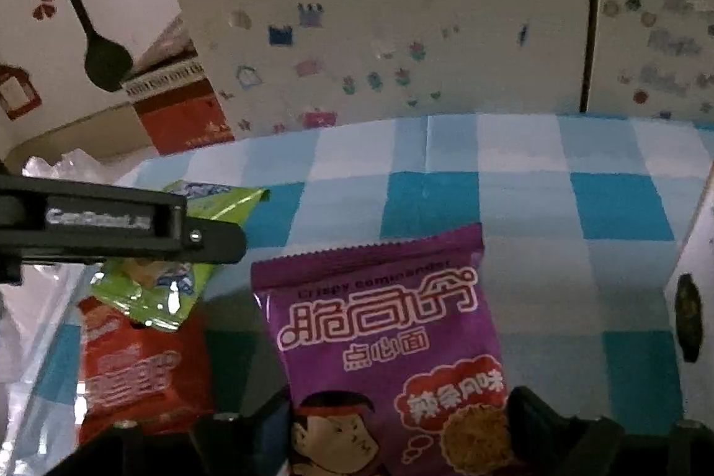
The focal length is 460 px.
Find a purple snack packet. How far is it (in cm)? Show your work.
Pixel: (385, 339)
Edge pixels: (293, 404), (502, 368)
Size in the image = √((502 - 293)² + (404 - 368)²) = 212 px
Actual size ≈ 5.9 cm
Depth = focal length × actual size / size in the image = 460 × 5.9 / 212 = 12.8 cm
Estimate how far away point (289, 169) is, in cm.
29.6
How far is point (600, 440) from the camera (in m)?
0.080
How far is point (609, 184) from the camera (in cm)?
25.2
